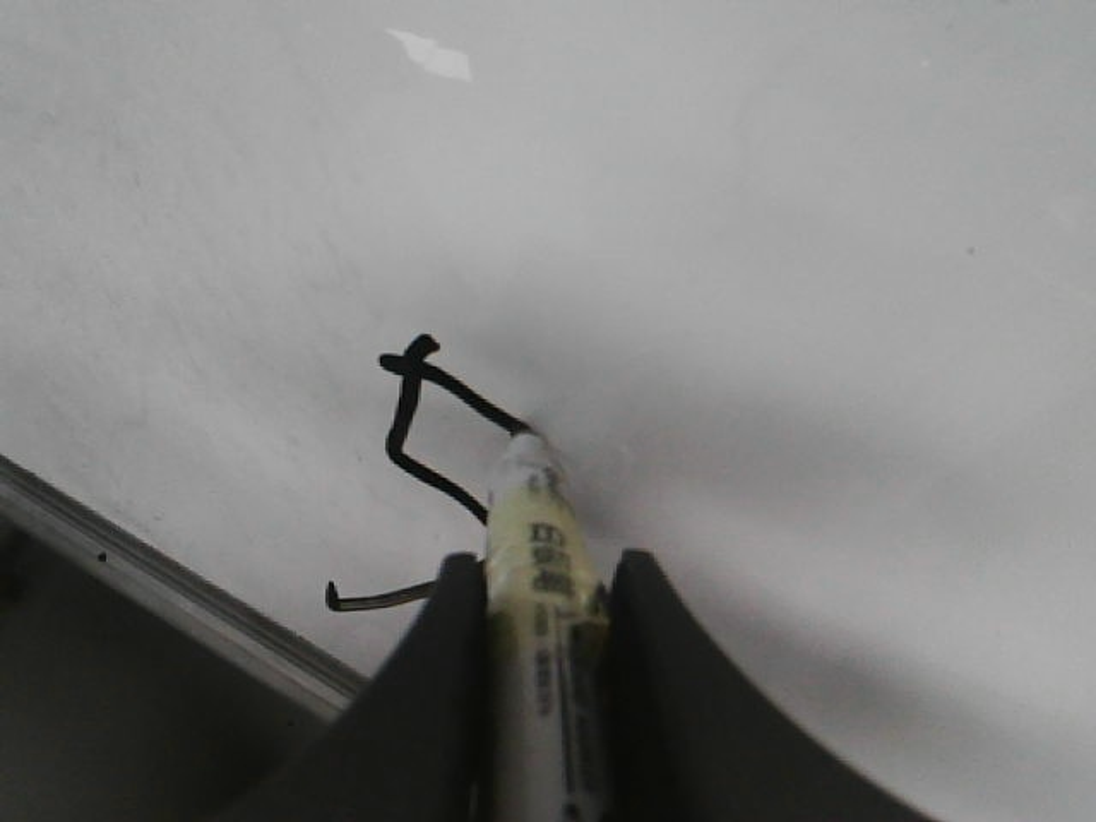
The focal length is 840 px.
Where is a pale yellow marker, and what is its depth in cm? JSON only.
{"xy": [545, 595], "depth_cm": 9.8}
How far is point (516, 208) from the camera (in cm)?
16.7
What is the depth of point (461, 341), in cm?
18.3
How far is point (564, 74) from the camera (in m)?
0.153
